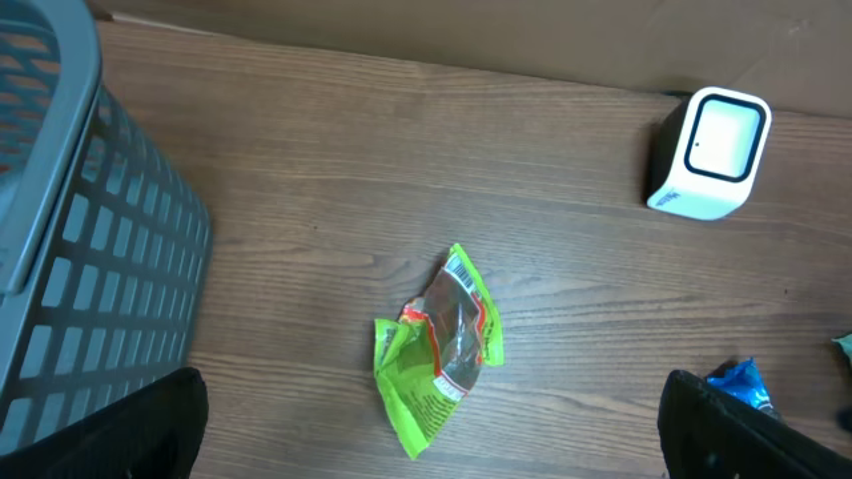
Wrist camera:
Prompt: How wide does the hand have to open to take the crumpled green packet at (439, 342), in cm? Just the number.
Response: 10.3

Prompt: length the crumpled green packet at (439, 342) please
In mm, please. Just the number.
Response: 145

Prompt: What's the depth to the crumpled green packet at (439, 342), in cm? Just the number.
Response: 40.5

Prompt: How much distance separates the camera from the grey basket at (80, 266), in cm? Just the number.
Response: 25.5

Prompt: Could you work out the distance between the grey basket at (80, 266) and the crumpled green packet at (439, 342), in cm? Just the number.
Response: 27.6

